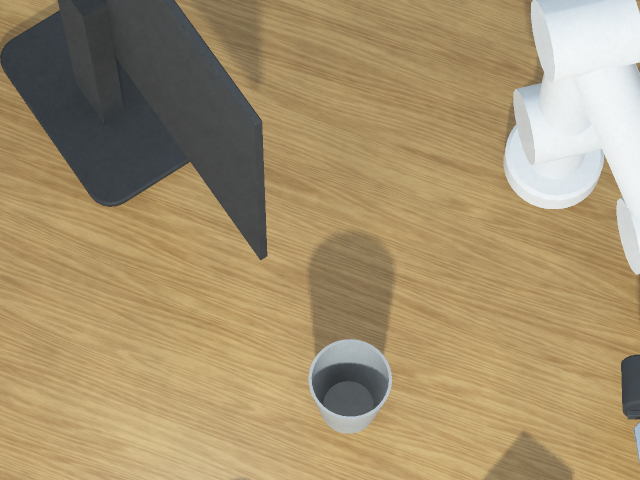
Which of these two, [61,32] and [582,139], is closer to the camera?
[582,139]

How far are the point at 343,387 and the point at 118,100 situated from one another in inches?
14.84

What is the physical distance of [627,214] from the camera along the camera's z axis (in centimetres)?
236.9

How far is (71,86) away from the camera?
2538 mm

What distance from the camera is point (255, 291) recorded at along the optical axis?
2477mm

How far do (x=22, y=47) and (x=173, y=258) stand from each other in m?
0.283

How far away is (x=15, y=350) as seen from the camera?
2454mm

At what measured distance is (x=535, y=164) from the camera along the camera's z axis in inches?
94.48

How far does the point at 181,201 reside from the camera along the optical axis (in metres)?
2.508

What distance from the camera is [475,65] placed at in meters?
2.561

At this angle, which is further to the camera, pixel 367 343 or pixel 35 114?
pixel 35 114

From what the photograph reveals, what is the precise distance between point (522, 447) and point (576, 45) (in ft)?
1.510

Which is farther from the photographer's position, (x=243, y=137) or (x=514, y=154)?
(x=514, y=154)

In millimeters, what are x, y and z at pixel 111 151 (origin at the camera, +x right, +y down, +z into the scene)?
(-217, -92, 2515)

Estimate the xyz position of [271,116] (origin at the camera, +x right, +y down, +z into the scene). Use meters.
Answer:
(-0.051, -0.130, 2.540)

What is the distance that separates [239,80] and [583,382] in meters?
0.482

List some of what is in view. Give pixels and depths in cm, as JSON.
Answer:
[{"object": "cup", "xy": [349, 384], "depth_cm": 244.1}]

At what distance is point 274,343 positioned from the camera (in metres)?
2.459
